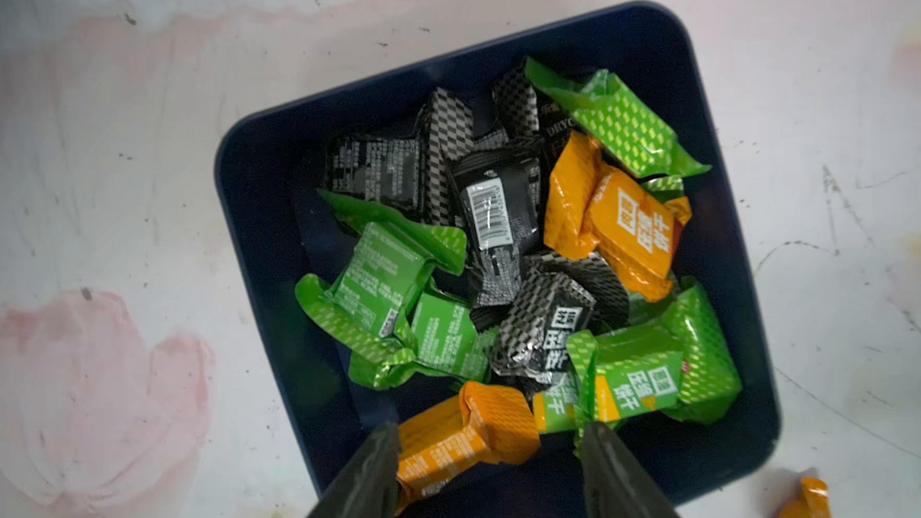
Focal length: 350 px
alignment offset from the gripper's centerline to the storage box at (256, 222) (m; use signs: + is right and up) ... [-0.09, 0.03]
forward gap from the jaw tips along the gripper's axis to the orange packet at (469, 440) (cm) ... 4
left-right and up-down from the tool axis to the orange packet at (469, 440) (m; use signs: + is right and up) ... [-0.01, -0.06]
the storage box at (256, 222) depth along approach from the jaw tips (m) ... 0.07
